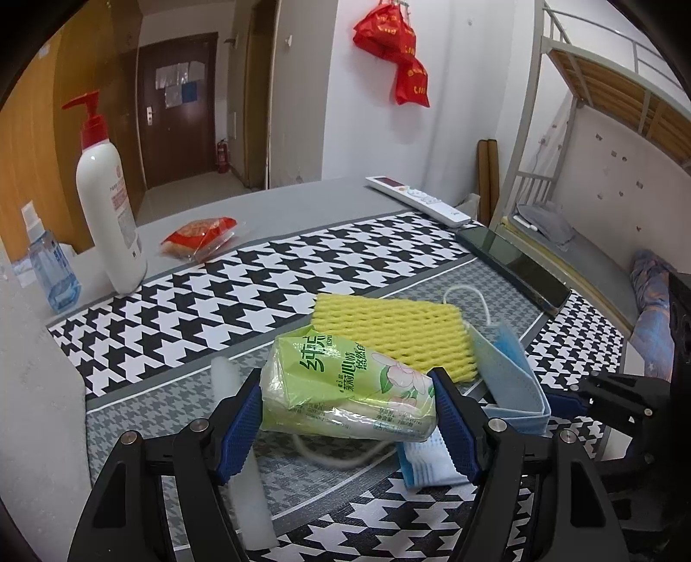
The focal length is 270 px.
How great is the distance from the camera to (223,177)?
9.029 ft

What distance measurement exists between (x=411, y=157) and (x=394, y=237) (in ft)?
4.63

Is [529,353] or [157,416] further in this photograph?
[529,353]

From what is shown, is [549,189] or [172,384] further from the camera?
[549,189]

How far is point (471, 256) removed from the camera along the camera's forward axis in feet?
0.97

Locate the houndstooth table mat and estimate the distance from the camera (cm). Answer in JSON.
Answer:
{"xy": [216, 285], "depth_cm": 21.7}

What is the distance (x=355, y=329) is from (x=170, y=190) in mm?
3392

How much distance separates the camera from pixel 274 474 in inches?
4.48

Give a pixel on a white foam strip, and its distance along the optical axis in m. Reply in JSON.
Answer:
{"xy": [252, 502], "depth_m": 0.088}

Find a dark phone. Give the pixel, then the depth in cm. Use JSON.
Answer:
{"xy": [514, 264], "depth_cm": 27.2}

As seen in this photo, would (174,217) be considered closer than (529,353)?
No

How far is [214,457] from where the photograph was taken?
62mm

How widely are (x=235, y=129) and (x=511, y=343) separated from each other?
3.23 meters

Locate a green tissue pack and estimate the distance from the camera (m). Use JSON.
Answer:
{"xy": [346, 389], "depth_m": 0.100}

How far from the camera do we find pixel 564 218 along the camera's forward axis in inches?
47.64

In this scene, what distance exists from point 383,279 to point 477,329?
0.10 metres

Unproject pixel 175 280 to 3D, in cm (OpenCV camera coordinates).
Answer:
(-16.6, -2.0, 21.8)

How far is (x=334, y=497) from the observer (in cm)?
10.8

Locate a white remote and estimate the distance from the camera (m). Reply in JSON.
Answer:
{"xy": [419, 201], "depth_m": 0.363}

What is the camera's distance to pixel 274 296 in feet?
0.70

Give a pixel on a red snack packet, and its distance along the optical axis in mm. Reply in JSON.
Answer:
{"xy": [199, 238], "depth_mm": 234}

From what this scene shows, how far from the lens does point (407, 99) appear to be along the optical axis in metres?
1.06

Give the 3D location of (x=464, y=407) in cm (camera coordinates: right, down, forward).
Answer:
(4.2, 3.8, 8.3)
